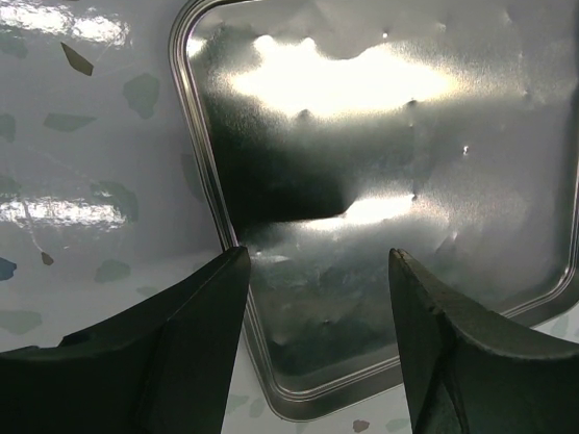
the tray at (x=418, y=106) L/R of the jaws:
right
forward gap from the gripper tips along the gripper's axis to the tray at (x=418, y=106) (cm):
5.3
